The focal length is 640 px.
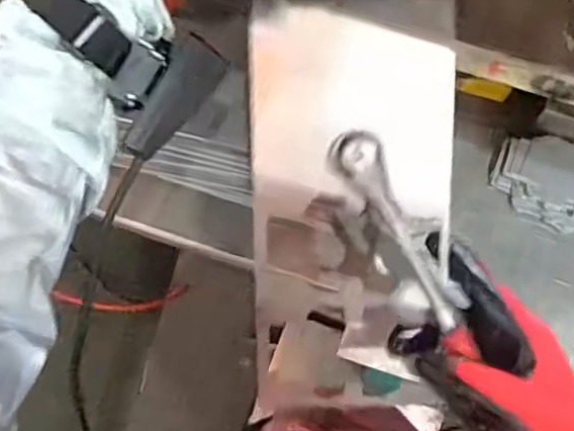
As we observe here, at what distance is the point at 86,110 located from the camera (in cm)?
33.7

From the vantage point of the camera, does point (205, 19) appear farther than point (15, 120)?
Yes

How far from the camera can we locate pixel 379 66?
0.381 meters

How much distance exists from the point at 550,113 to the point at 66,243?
0.416 meters

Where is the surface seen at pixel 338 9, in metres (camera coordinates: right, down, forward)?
(0.030, -0.121, 0.377)

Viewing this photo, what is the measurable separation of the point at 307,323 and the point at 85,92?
0.614 ft

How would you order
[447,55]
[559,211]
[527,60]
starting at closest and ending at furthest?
[447,55], [527,60], [559,211]

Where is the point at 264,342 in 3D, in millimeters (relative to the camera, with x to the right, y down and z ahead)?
(-14, 81, 412)

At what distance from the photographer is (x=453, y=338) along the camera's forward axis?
36.4cm

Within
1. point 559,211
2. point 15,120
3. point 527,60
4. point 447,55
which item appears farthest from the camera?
point 559,211

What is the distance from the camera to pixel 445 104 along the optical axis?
1.235ft

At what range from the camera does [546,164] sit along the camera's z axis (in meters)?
0.601

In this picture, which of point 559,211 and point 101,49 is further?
point 559,211

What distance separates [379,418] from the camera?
0.712m

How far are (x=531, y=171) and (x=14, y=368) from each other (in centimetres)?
47.7

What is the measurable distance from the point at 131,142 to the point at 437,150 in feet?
0.574

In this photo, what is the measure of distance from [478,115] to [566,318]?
220mm

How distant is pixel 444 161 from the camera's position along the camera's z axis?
1.256 ft

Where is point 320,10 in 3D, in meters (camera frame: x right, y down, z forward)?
(0.020, -0.120, 0.377)

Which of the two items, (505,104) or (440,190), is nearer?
(440,190)

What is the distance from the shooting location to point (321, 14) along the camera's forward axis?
37.8 centimetres

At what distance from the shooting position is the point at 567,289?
612 millimetres

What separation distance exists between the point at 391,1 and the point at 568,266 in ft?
1.209
